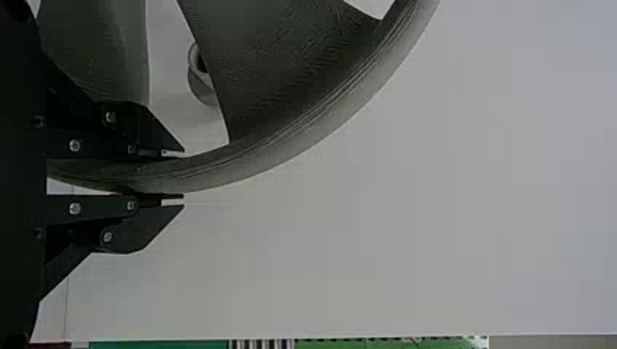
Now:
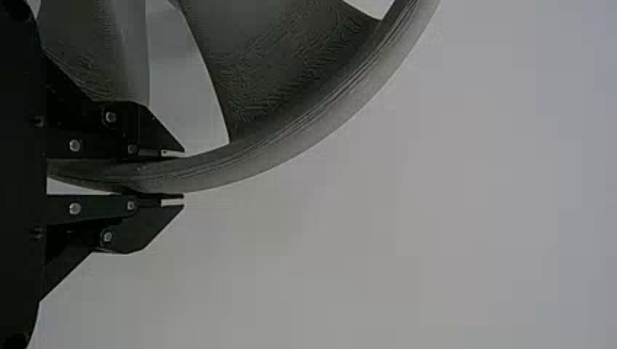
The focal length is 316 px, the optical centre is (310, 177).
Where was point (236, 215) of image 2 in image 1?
[233, 237]
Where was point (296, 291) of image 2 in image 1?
[273, 290]
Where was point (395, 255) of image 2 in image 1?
[340, 265]
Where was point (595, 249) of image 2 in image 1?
[461, 260]
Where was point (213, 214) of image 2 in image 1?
[216, 236]
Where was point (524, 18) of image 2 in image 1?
[421, 116]
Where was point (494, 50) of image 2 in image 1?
[403, 134]
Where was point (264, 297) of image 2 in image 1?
[251, 294]
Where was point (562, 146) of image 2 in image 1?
[442, 196]
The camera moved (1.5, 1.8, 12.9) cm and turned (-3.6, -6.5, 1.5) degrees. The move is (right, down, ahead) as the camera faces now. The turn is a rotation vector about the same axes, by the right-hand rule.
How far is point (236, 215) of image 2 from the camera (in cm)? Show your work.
Match in image 1: (233, 237)
Lens distortion: small
Corrected for the turn = (233, 237) rotated by (3.6, 6.5, -1.5) degrees = (272, 217)
Disparity in x = 272 - 236 = 36 px
Pixels from centre = 272 - 310 = -38 px
Depth = (focal length * move right - pixels from centre * move ahead) / disparity = (316 * 1.5 - (-38) * 12.9) / 36 = (474 - (-490.2)) / 36 = 964.2 / 36 = 26.8 cm
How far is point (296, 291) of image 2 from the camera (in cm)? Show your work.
Match in image 1: (273, 290)
Lens distortion: small
Corrected for the turn = (273, 290) rotated by (3.6, 6.5, -1.5) degrees = (312, 268)
Disparity in y = 268 - 291 = -23 px
Pixels from centre = 268 - 177 = 91 px
Depth = (focal length * move down - pixels from centre * move ahead) / disparity = (316 * 1.8 - 91 * 12.9) / (-23) = (568.8 - 1173.9) / (-23) = -605.1 / (-23) = 26.3 cm
